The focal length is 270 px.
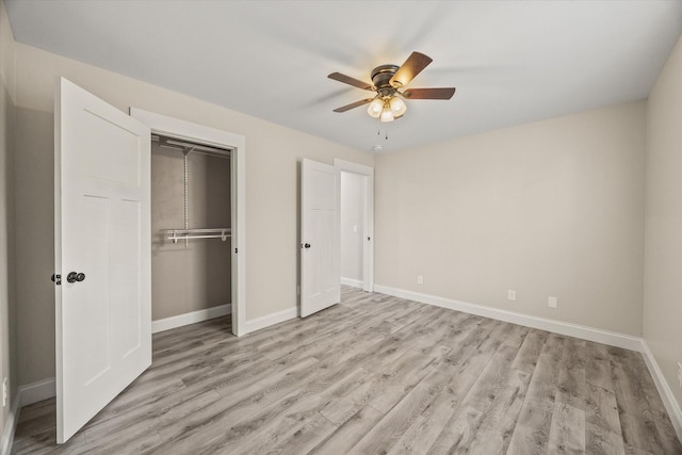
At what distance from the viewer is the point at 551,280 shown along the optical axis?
3195 mm

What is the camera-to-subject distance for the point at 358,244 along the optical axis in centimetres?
541

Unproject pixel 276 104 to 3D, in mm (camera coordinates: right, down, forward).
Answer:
(-675, -1283, 2850)

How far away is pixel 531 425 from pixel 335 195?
320 cm

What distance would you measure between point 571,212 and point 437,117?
1844mm

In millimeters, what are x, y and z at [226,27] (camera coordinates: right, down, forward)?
(-724, -1266, 1720)

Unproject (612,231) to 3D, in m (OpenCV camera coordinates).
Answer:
(2.83, 0.04, 2.84)

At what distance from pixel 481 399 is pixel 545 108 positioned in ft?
9.52

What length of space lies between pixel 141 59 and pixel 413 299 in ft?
14.3

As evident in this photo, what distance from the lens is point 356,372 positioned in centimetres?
234

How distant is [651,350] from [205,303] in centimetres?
468

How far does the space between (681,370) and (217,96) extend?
4.09 m

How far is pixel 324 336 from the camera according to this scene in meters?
3.06

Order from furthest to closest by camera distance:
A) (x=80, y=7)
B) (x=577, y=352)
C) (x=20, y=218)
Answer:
(x=577, y=352), (x=20, y=218), (x=80, y=7)

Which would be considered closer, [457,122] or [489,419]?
[489,419]

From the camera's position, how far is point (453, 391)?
6.84ft

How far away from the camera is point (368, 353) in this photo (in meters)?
2.68

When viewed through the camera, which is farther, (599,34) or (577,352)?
(577,352)

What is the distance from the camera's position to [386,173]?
479cm

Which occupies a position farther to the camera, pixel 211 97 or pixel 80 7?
pixel 211 97

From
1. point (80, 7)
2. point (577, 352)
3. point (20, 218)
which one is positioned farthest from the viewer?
point (577, 352)

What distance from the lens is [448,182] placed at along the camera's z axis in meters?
4.04

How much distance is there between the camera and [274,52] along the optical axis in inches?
77.6
